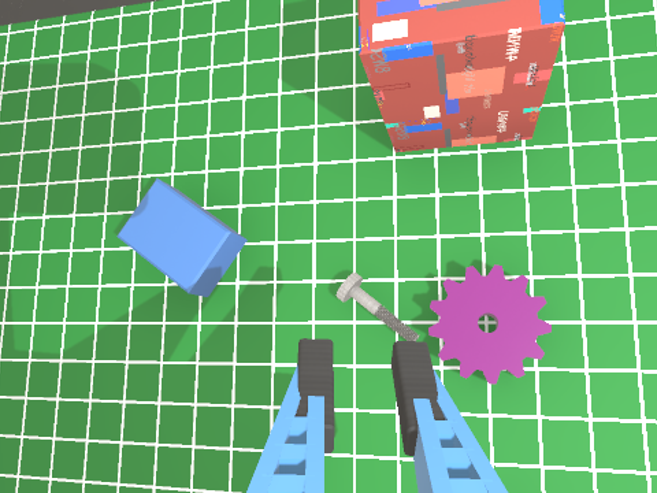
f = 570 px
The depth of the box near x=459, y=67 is 7.7 inches.
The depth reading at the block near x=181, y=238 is 10.6 inches.
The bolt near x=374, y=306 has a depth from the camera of 10.1 inches.
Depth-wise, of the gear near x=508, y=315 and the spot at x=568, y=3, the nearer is the gear near x=508, y=315.
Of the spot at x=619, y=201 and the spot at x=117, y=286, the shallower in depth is the spot at x=619, y=201.
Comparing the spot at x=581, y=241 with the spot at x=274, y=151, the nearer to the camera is the spot at x=581, y=241.
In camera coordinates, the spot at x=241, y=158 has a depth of 11.7 inches.
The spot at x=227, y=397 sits 10.8 inches from the camera.
